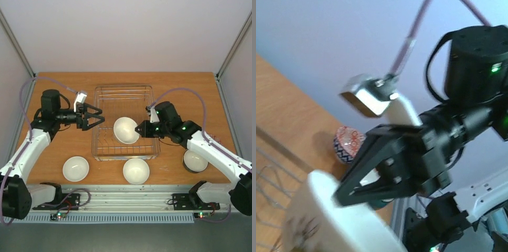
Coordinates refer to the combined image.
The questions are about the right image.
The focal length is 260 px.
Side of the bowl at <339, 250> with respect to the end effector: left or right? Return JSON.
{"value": "left"}

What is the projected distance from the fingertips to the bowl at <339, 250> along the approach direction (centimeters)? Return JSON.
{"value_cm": 4}

